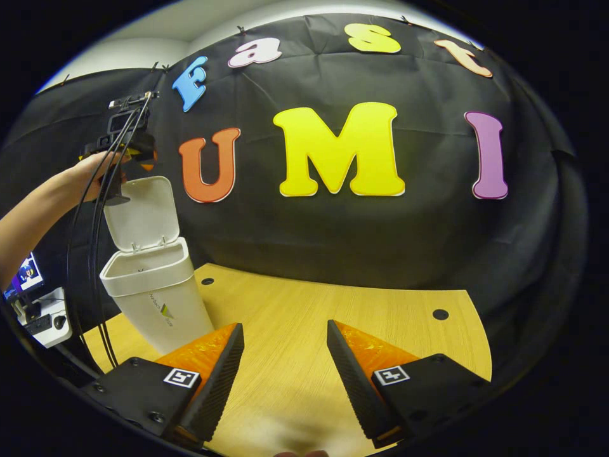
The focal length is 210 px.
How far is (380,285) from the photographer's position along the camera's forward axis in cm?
62.5

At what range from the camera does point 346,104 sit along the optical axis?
18.51 inches

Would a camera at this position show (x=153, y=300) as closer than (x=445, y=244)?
Yes

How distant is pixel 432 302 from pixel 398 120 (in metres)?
0.624

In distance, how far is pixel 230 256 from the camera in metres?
0.758

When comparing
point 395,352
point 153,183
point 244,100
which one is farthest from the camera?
point 244,100

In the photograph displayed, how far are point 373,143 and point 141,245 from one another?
0.701 m

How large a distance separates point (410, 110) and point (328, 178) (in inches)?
13.80

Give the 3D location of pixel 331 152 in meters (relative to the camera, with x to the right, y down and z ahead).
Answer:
(0.078, -0.238, 0.522)

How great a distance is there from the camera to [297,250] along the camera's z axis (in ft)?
2.163

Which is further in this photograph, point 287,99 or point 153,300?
point 287,99

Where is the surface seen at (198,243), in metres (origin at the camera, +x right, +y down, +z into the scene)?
(-0.451, 0.071, 0.786)

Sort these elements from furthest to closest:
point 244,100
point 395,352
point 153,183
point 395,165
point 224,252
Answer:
point 224,252 → point 244,100 → point 395,165 → point 153,183 → point 395,352

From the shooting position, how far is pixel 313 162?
1.792 feet

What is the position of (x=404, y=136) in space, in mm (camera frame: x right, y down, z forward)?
(277, -283, 450)

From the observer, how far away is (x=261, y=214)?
0.651 m

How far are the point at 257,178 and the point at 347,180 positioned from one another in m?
0.281

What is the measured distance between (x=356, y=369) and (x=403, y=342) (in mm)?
457

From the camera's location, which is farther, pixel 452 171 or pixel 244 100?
pixel 244 100

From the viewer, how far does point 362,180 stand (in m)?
0.522

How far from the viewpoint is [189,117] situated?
0.630 meters

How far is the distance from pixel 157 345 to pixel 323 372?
1.269 feet

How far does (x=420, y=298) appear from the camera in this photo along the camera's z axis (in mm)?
554
